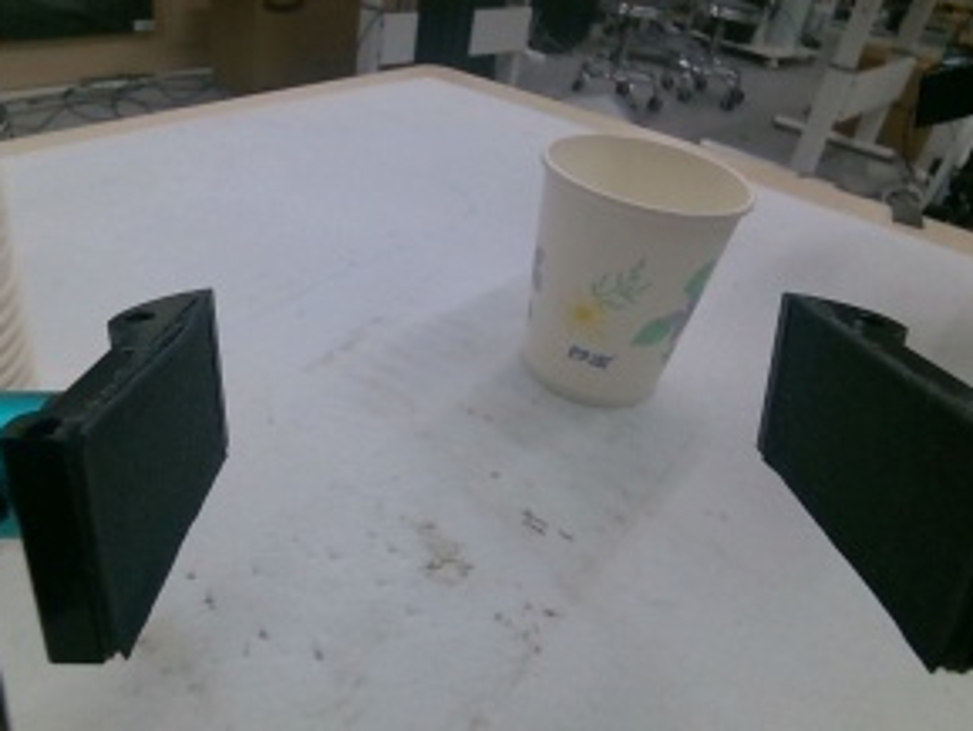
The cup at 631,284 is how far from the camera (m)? about 0.231 m
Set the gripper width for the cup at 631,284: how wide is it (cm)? about 5.8 cm
